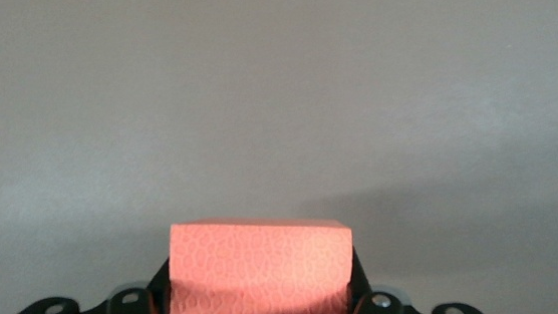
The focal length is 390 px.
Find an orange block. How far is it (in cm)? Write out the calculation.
Position in the image: (259, 285)
Opposite edges: (172, 291), (346, 291)
Size in the image = 346 − 172 = 174 px
Real size ≈ 5.7 cm
Depth = focal length × real size / size in the image = 390 × 5.7 / 174 = 12.8 cm
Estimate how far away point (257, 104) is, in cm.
31.2
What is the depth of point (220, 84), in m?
0.314
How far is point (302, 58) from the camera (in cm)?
31.6
